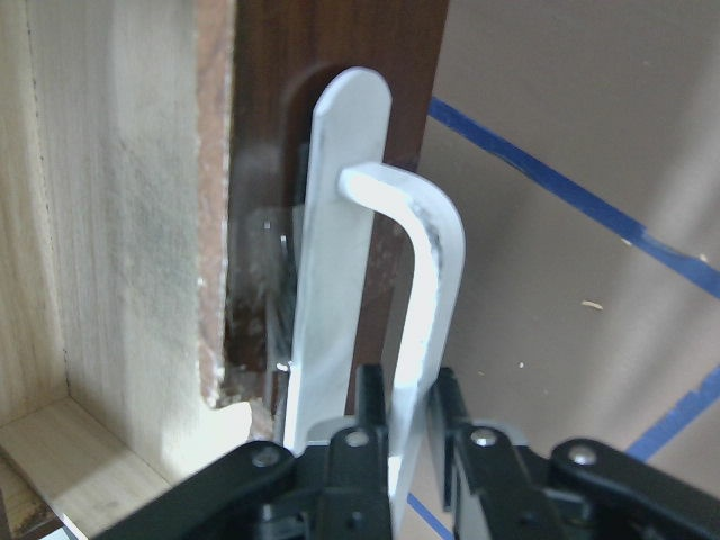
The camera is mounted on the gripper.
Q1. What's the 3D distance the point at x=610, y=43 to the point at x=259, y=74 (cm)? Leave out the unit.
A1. 18.3

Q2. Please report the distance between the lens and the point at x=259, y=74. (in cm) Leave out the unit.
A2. 9.8

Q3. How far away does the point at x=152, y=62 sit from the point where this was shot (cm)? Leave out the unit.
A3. 20.8

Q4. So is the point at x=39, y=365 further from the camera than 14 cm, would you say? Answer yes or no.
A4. yes

